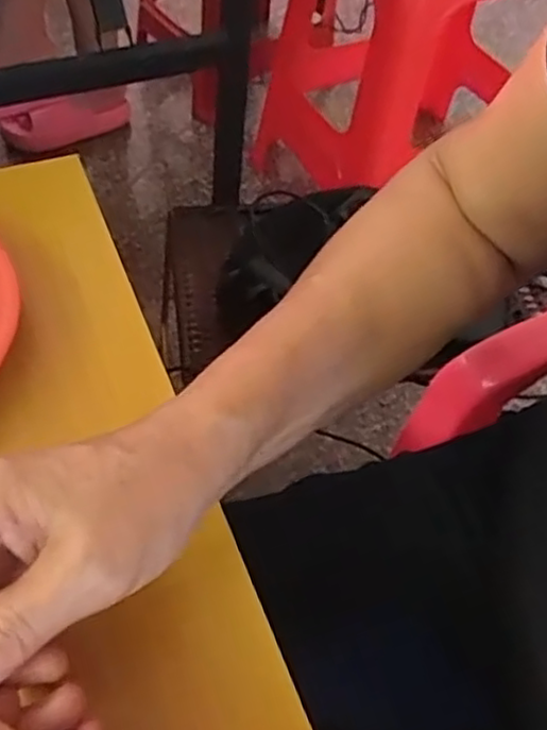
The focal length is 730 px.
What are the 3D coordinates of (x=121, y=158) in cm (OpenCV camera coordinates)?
(-28.2, -37.3, 129.0)

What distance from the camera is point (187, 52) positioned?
674 mm

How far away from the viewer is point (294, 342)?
0.307 meters

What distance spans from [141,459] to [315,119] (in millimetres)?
1151

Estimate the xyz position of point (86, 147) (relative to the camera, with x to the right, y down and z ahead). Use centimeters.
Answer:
(-35.8, -40.9, 133.3)

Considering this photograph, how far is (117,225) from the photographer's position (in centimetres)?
119.5

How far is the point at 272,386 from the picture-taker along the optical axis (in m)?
0.292

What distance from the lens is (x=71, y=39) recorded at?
1.582 metres

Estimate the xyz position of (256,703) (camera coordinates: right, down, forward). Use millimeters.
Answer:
(-8, 134, 288)

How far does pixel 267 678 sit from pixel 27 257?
272mm

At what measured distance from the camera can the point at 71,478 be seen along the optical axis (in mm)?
240

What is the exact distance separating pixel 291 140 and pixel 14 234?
0.959 metres

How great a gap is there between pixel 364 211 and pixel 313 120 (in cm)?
98.9

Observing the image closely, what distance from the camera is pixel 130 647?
29.5 cm

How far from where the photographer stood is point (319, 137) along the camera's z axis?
131.9 centimetres

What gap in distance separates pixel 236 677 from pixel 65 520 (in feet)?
0.361

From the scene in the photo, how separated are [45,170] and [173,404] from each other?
260 mm

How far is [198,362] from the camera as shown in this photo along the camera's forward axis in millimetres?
619
